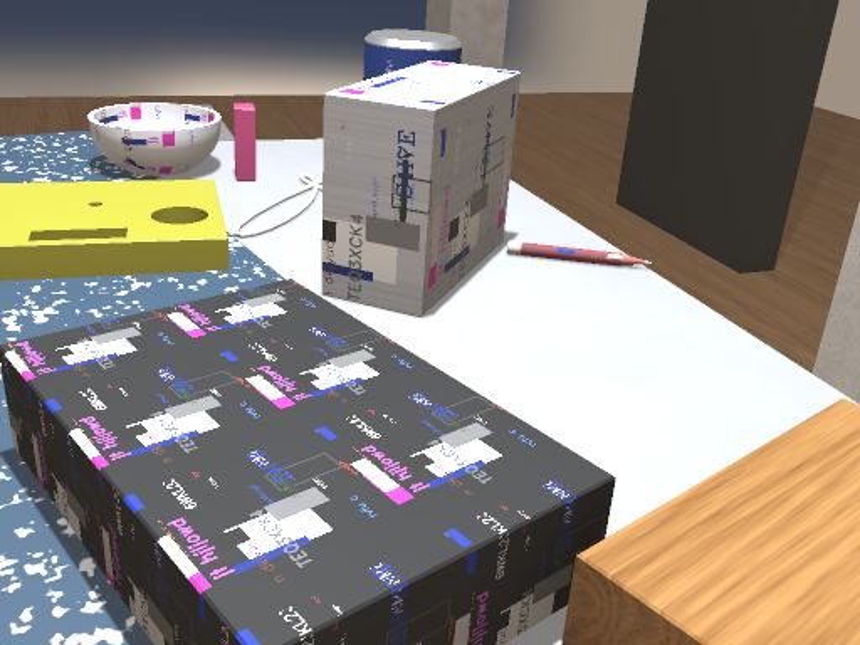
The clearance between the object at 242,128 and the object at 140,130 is 0.012 meters.
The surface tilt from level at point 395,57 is 90 degrees.
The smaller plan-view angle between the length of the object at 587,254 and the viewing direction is 83 degrees.
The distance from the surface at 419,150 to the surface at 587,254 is 0.169 meters.
